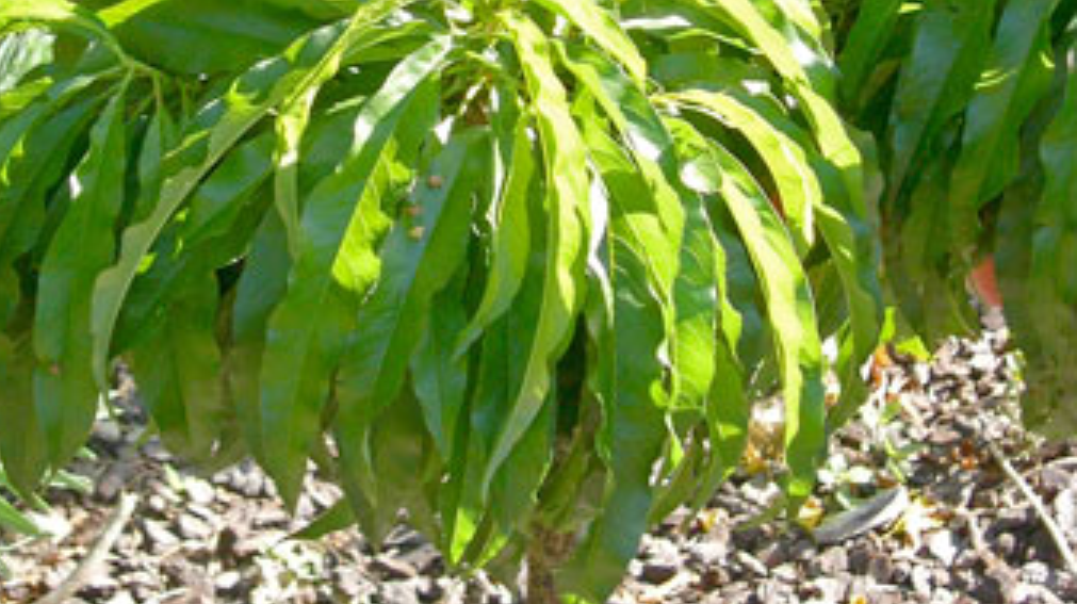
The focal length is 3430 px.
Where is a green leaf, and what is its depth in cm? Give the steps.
Location: (557, 234)
Edges: (487, 487), (548, 39)
Apparent size = √((548 - 487)² + (487 - 39)²) = 452 px
Physical size ≈ 17.4 cm
Depth = focal length × physical size / apparent size = 3430 × 17.4 / 452 = 132.0 cm
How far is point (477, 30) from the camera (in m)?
1.398
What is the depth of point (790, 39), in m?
1.434
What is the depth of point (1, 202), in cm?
144.1
